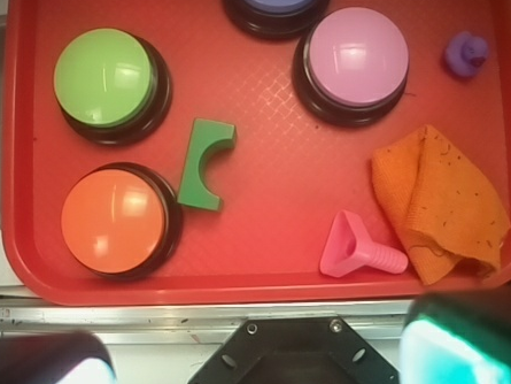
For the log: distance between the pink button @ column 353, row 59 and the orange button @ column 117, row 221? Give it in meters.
0.198 meters.
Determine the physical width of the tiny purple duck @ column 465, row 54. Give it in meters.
0.030 meters.
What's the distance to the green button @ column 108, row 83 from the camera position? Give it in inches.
10.4 inches.
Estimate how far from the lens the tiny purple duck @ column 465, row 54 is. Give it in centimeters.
29.0 centimeters.
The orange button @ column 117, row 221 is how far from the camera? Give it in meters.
0.249 meters.
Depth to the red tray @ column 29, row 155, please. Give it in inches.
11.5 inches.
